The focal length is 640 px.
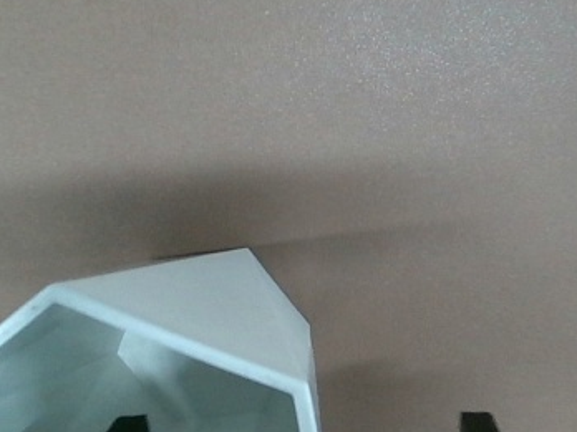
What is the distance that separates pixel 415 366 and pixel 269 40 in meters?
0.111

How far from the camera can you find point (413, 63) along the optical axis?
0.189 m

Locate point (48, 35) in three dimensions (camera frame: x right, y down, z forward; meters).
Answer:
(-0.071, -0.054, 0.196)

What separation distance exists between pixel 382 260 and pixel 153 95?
86 millimetres

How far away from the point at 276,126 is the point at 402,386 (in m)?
0.091

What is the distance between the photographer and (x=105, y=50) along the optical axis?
0.196 metres

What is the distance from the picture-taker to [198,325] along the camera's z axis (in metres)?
0.150

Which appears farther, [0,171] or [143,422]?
[0,171]

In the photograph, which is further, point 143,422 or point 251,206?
point 251,206

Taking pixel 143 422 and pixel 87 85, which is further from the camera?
pixel 87 85

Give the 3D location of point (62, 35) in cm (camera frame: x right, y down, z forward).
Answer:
(-6.7, -5.4, 19.6)

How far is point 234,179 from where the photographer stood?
0.198 meters

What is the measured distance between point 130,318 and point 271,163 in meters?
0.073

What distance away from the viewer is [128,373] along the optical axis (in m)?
0.209

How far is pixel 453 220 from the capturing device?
0.640 ft

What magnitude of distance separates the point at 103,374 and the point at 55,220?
0.049 m

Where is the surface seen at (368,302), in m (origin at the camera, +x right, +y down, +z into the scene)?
(0.025, 0.027, 0.201)

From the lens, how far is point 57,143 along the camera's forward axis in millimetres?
201

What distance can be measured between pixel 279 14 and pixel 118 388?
12.4 cm

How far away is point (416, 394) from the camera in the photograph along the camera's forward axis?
20.4 cm

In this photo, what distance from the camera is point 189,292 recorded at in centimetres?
16.9
